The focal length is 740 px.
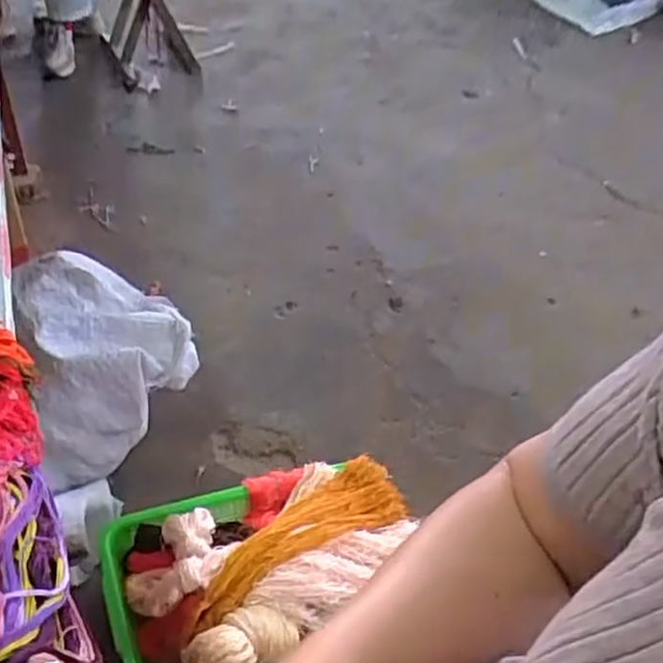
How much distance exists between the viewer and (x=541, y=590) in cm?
39.6

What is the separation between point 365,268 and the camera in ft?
5.670

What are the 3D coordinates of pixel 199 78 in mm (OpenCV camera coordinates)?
(-422, -737, 2408)

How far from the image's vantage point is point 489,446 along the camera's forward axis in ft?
4.588

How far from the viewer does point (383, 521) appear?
3.545 ft

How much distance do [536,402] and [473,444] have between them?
0.475 feet

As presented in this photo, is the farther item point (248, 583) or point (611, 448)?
point (248, 583)

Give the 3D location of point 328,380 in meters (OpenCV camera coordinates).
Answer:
(-0.013, 0.107, 1.482)

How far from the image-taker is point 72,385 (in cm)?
101.7

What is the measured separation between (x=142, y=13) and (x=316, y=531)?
168.5 cm

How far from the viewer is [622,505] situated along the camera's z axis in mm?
335

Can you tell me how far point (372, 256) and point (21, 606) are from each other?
141.2 cm

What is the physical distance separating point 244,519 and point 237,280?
0.672 m

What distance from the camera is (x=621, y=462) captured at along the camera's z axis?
32.5cm

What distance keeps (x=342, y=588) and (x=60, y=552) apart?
52.9cm

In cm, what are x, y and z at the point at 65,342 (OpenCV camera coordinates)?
(-38.5, 1.7, 103.6)

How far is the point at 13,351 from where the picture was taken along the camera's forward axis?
0.570 m

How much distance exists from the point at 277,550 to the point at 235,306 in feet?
2.445

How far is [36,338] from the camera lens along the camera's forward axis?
1.019 meters
